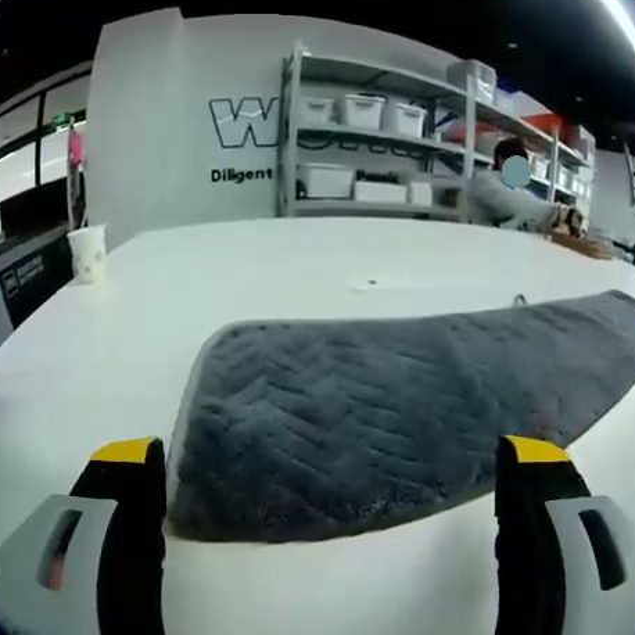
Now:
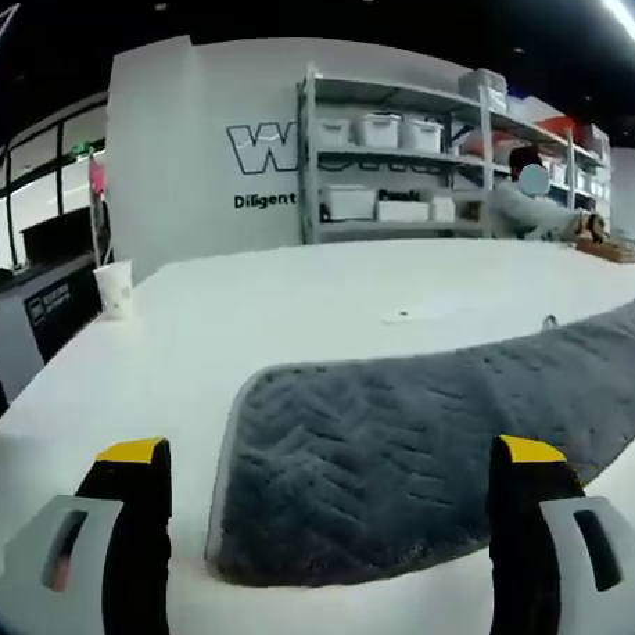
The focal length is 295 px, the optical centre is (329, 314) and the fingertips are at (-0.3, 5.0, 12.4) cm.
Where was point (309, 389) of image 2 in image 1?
[274, 344]
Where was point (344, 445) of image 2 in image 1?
[306, 398]
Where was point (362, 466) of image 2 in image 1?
[324, 419]
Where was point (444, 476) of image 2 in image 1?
[410, 435]
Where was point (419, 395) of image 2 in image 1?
[386, 358]
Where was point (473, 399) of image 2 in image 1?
[440, 364]
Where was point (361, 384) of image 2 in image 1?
[326, 342]
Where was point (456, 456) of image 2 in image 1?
[424, 417]
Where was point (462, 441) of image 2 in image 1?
[429, 402]
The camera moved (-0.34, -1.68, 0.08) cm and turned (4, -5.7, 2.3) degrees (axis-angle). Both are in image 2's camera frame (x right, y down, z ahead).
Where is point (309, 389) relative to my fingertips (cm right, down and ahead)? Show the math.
Same point in image 1: (274, 344)
Lens distortion: small
Without the rotation = (274, 344) rotated by (-4, 5.7, -2.3) degrees = (305, 366)
Disparity in y = 366 - 389 = -23 px
Pixels from centre = 366 - 314 = 52 px
Depth = (focal length * move down - pixels from centre * move ahead) / disparity = (295 * (-1.68) - 52 * 0.08) / (-23) = (-495.6 - 4.16) / (-23) = -499.76 / (-23) = 21.7 cm
Right of the camera = (x - centre x) * depth / focal length = (309 - 329) * 21.7 / 295 = -1.5 cm
Down from the camera = (y - centre y) * depth / focal length = (389 - 314) * 21.7 / 295 = 5.5 cm
Offset = (right, down, depth) - fingertips = (-1.5, 5.5, 21.7) - (-0.3, 5.0, 12.4) = (-1.2, 0.5, 9.3) cm
Would the fingertips close on that exact spot? no
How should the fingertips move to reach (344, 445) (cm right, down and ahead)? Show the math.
Same point in image 1: (306, 398)
Lens distortion: too large to triangulate
Depth by eye ~ 15.9 cm
Right of the camera ~ 0.9 cm
Down from the camera ~ 7.6 cm
Offset = (right, down, depth) - fingertips = (0.9, 7.6, 15.9) - (-0.3, 5.0, 12.4) = (1.2, 2.6, 3.5) cm
Would the fingertips close on that exact spot? no
